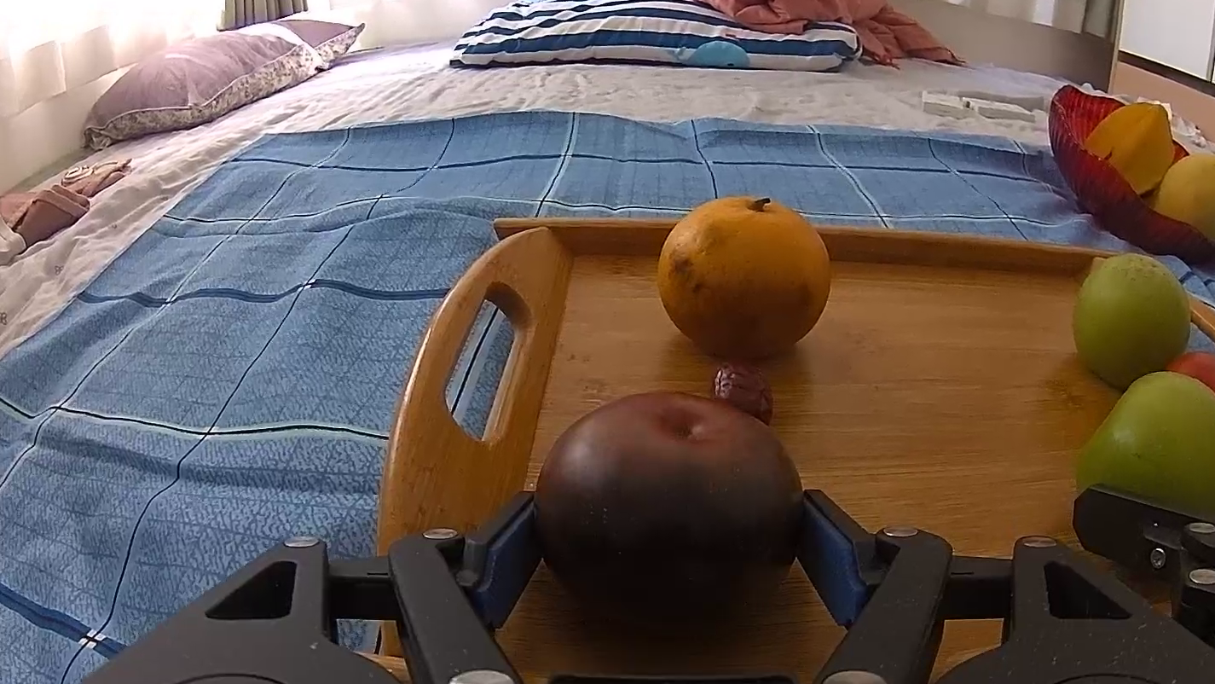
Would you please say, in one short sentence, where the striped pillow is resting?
The striped pillow is on the bed.
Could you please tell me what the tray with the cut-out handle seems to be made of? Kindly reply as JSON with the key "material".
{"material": "wood"}
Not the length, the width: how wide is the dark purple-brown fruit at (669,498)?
58 mm.
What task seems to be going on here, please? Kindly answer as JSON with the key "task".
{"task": "gripping a dark round fruit to pick it up or place it"}
